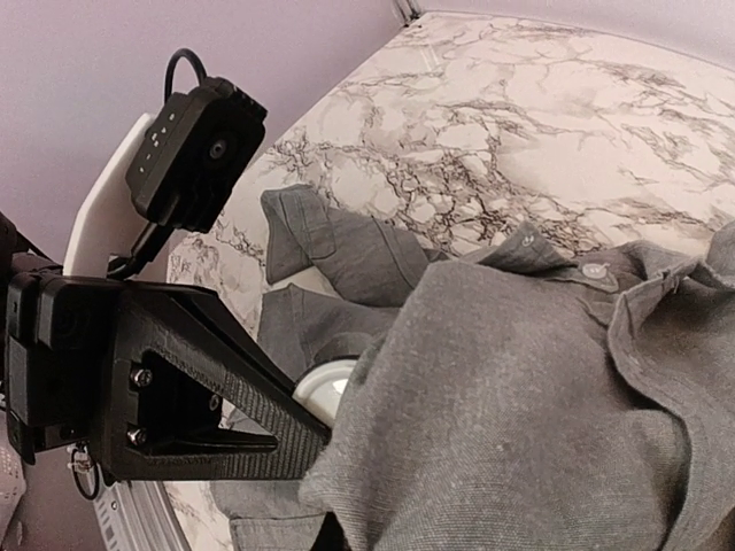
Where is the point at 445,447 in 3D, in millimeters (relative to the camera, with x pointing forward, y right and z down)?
(98, 23, 47)

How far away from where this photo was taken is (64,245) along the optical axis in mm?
477

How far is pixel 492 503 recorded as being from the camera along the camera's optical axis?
8.8 centimetres

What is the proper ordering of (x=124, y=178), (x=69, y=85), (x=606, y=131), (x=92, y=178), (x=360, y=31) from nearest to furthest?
(x=124, y=178)
(x=606, y=131)
(x=69, y=85)
(x=92, y=178)
(x=360, y=31)

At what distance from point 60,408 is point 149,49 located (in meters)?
0.516

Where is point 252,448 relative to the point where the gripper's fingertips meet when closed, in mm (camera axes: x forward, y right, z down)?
(17, -34, 2)

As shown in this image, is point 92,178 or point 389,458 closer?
point 389,458

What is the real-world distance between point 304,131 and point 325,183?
12.9cm

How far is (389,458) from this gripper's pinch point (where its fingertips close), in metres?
0.008

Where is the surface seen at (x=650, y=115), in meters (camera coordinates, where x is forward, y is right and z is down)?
(0.277, 0.270, -0.146)

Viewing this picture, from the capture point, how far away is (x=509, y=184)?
317mm

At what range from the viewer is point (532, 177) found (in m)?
0.309

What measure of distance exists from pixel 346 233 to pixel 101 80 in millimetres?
403

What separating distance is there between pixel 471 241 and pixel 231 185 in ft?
0.710

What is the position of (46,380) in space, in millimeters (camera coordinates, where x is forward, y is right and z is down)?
(93, -97, 33)

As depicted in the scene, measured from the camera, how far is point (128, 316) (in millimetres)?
106

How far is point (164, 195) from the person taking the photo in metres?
0.116

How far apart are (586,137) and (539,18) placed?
0.852 ft

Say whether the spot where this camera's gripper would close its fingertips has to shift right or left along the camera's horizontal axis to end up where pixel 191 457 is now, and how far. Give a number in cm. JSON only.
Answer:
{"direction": "left", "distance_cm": 5.3}

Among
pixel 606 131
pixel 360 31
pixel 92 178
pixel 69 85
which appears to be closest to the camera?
pixel 606 131

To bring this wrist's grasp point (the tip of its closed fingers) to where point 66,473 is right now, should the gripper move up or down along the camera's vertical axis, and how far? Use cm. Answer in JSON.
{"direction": "down", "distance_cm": 23.0}

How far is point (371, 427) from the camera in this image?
0.312 ft

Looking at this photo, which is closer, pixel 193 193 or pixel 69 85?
pixel 193 193

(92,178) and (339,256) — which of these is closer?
(339,256)

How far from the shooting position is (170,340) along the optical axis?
0.347 feet

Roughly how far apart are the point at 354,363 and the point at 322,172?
14.30 inches

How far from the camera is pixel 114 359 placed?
106 millimetres
